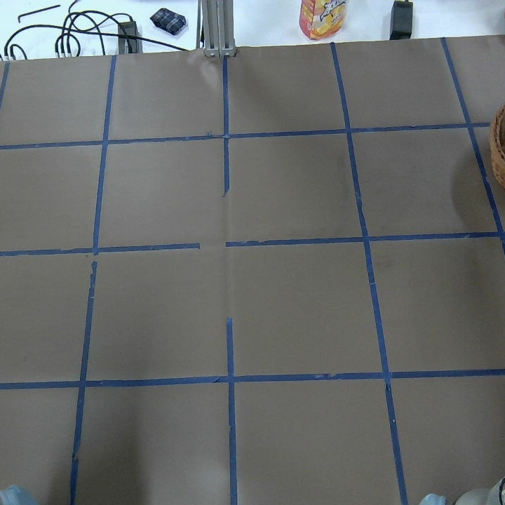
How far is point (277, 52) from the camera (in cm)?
106.2
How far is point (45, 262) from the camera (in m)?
0.89
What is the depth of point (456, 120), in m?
0.97
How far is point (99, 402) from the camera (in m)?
0.78
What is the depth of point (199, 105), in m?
1.02
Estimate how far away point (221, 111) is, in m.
1.01
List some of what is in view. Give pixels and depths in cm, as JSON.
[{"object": "black allen key", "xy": [50, 8], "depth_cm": 128.4}, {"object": "orange juice bottle", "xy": [318, 19], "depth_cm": 116.3}, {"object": "dark blue small pouch", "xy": [172, 22], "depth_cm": 120.4}, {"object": "aluminium frame post", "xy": [218, 15], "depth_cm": 97.5}]
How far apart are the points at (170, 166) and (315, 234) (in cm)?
30.9
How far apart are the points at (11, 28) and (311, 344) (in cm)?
108.1
